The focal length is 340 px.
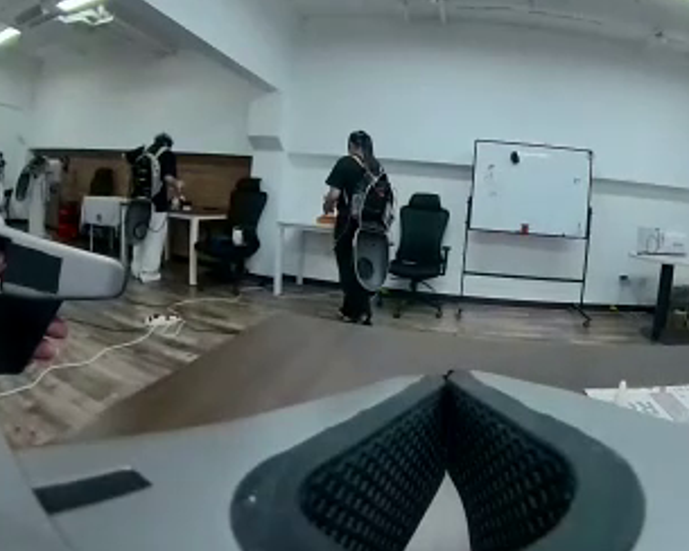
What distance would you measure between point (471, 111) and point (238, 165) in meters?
2.68

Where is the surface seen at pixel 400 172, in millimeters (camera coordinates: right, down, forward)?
(550, -1047, 3366)

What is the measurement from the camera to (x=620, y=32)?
211.8 centimetres

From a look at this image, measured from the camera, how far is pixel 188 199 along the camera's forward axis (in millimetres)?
4176

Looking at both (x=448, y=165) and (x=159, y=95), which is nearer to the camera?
(x=448, y=165)

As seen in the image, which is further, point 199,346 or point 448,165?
point 448,165

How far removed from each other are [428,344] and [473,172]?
274.5 centimetres

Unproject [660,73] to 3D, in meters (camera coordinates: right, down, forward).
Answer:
(3.255, -2.071, 2.147)

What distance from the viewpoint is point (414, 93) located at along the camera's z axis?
3.11 m

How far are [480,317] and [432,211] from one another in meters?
1.13

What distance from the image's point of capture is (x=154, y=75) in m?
4.13

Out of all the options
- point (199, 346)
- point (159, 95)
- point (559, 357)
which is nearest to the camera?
point (559, 357)

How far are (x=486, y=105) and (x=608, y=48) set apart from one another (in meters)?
1.56

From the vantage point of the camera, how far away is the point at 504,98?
281.7 cm

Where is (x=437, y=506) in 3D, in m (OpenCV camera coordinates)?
(0.071, 0.216, 0.289)

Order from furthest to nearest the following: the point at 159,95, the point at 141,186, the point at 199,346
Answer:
1. the point at 159,95
2. the point at 141,186
3. the point at 199,346

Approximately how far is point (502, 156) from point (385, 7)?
203.0 cm

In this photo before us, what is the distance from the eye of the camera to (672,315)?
8.098 feet

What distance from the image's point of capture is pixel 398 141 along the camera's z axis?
3.26m

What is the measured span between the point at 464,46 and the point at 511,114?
901mm

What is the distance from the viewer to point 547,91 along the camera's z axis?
265.1cm

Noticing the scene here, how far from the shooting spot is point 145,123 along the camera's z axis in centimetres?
426.3

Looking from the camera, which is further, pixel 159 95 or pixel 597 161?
pixel 159 95
